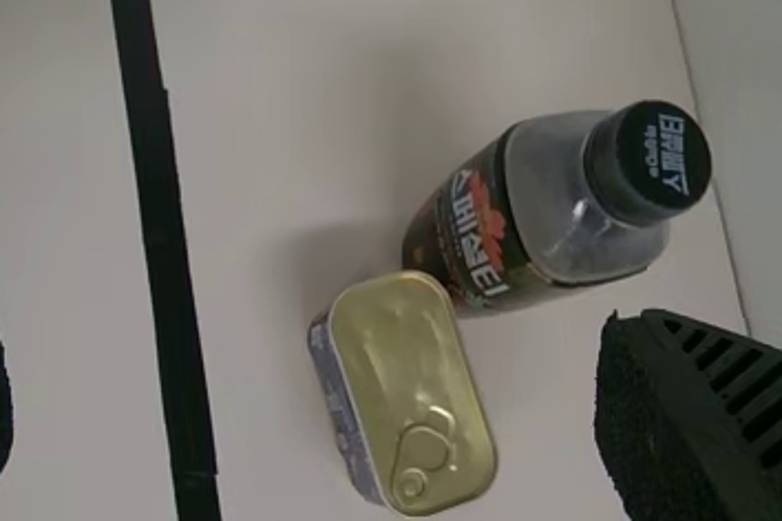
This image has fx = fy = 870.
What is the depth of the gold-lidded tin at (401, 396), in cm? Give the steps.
Actual size ≈ 9.9 cm
Endpoints: (365, 281), (437, 510)
Size in pixels = √((437 - 365)² + (510 - 281)²) = 240 px
Distance from the camera = focal length × actual size / size in pixels = 870 × 9.9 / 240 = 35.9 cm
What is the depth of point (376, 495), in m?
0.365
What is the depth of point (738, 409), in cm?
9.3
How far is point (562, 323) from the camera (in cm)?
44.7
